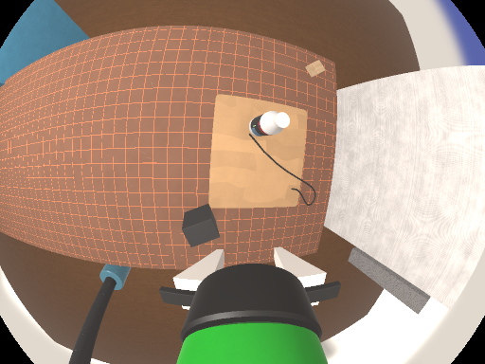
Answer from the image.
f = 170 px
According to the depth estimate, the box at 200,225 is 0.34 meters from the camera.
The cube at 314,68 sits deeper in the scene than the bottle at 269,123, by 0.08 meters.
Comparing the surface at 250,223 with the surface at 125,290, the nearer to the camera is the surface at 250,223.
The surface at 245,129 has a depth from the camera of 0.42 meters.
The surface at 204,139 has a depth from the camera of 0.40 meters.
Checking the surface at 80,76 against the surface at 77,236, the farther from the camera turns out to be the surface at 77,236.
